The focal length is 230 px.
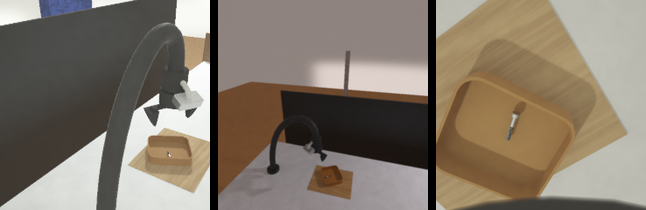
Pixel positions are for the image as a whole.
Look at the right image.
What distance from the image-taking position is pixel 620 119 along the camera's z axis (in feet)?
0.945

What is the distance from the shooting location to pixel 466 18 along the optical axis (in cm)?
25.4

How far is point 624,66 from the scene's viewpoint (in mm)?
265

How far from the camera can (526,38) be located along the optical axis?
25.8 centimetres

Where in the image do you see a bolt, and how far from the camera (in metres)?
[512,124], 0.282 metres

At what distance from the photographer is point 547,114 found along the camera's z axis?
0.935 ft

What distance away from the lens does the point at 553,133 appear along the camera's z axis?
0.293m

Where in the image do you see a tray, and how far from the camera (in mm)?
(484, 132), 297 mm

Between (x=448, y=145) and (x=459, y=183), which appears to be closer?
(x=448, y=145)

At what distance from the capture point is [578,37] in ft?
0.841

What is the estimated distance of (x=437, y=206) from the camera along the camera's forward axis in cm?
34.7

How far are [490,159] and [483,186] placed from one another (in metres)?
0.034

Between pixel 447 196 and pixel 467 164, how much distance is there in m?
0.067

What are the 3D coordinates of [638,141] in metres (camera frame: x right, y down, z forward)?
(0.131, 0.048, 0.298)

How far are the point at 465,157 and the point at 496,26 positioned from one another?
0.173 meters

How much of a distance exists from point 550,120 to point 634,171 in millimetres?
144

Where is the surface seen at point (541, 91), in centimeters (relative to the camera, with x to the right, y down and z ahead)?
(0.1, -1.7, 27.8)
